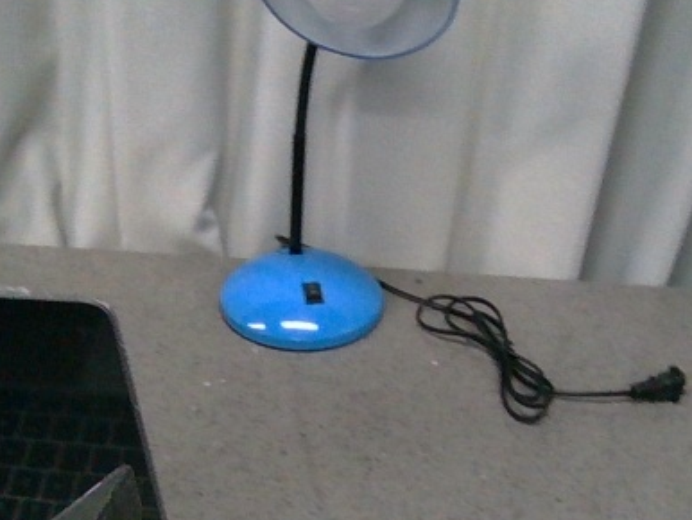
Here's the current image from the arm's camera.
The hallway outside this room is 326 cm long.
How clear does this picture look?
It is somewhat soft and grainy, though the main objects are still easy to make out.
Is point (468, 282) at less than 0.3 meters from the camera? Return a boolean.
False
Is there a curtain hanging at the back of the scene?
Yes, a pale one
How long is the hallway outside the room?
326 cm
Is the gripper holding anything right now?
Nothing that can be seen
